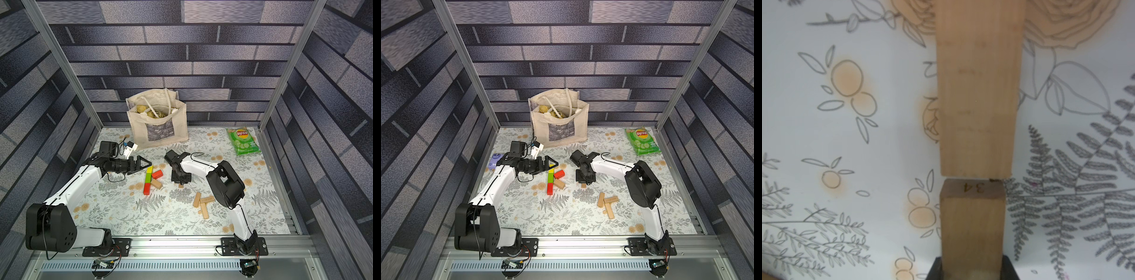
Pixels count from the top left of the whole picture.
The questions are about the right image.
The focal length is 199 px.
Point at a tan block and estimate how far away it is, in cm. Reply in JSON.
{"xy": [970, 236], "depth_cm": 7.6}
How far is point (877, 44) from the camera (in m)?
0.071
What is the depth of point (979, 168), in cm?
6.8
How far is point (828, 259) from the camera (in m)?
0.104
